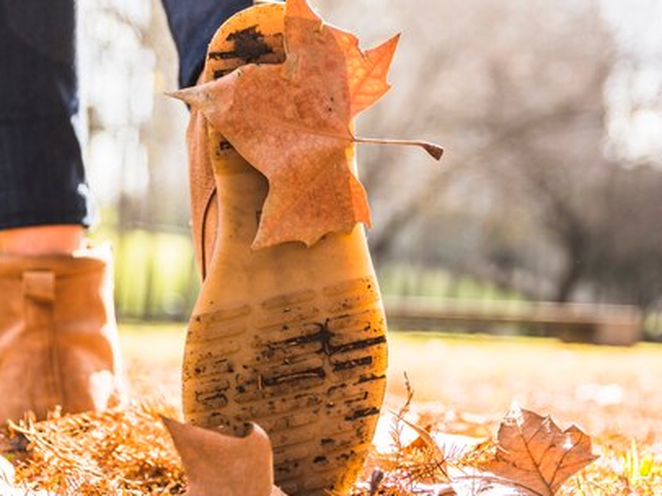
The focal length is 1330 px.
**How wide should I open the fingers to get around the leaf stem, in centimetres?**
about 0.4 centimetres

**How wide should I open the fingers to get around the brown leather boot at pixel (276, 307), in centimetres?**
about 10.1 centimetres

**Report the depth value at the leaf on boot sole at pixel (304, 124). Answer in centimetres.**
about 70.5 centimetres

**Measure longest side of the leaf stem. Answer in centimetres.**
about 4.8 centimetres

